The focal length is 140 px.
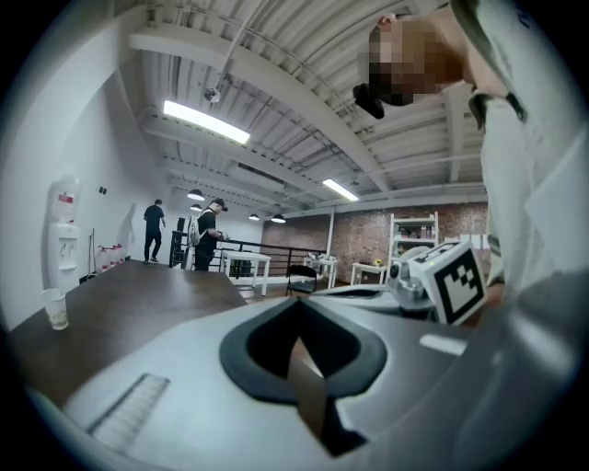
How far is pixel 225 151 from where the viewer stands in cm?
232.4

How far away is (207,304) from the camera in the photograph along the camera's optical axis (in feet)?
1.625

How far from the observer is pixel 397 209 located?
10.004ft

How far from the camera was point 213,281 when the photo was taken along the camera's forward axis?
2.677ft

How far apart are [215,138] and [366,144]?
9.175 feet

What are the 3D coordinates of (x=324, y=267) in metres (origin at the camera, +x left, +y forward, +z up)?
(-0.954, 4.322, -1.136)

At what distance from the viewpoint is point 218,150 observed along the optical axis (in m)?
2.251

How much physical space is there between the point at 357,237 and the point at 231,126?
383.0cm

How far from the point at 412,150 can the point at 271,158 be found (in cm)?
284.5

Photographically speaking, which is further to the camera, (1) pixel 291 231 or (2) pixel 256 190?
(1) pixel 291 231

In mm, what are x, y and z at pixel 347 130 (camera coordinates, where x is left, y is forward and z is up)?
(-784, 1718, 1521)

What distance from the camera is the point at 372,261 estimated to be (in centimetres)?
334.3

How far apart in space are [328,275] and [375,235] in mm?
1831

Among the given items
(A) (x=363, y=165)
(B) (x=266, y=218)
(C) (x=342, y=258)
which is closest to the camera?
(A) (x=363, y=165)

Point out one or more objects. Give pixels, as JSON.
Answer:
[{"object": "translucent plastic cup", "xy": [55, 309]}]

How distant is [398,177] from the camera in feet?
8.610

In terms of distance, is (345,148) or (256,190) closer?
(345,148)

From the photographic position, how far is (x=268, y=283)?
10.400 feet
